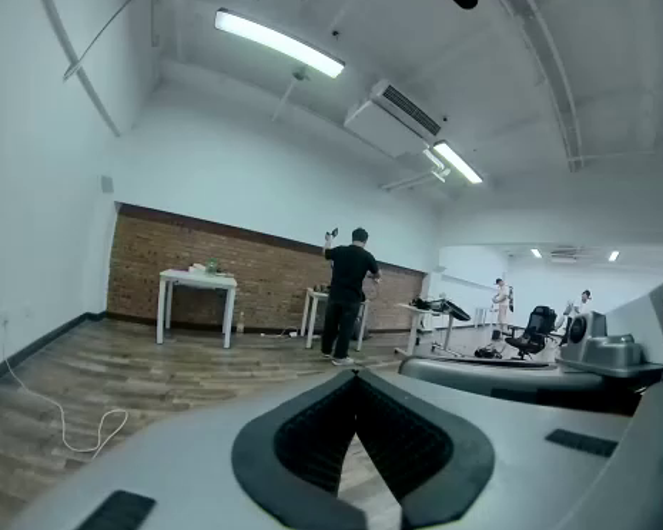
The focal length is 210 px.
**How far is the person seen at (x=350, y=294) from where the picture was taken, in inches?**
That's 88.8 inches.

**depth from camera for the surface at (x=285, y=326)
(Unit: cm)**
About 314.2 centimeters.

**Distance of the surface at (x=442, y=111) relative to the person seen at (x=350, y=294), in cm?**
Looks like 268.5 centimeters.

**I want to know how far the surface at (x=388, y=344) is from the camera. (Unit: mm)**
Maybe 3390 millimeters.

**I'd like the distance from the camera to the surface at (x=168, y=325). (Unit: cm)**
Its depth is about 232.9 centimeters.

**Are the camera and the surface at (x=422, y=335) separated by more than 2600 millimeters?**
yes

